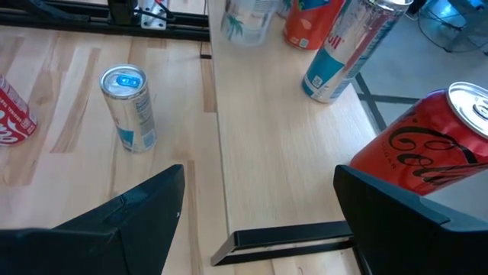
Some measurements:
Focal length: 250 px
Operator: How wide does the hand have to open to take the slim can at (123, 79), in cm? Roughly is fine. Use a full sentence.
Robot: The real width of the slim can at (123, 79) is roughly 5 cm.
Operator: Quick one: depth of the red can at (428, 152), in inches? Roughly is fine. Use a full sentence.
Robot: In camera coordinates, the red can at (428, 152) has a depth of 7 in.
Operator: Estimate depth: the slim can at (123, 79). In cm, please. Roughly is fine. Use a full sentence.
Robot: From the viewpoint of this photo, the slim can at (123, 79) is 29 cm away.
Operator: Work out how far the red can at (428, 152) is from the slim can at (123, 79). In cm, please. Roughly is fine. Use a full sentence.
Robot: Taking depth into account, the red can at (428, 152) and the slim can at (123, 79) are 31 cm apart.
